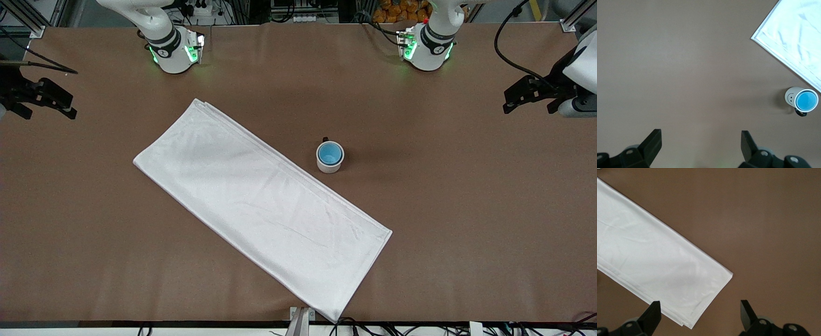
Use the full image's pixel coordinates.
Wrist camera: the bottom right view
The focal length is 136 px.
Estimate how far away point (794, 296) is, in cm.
64.7
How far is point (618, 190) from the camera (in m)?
0.620
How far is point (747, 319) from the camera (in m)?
0.119
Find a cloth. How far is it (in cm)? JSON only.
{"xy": [649, 262], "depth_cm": 64.7}
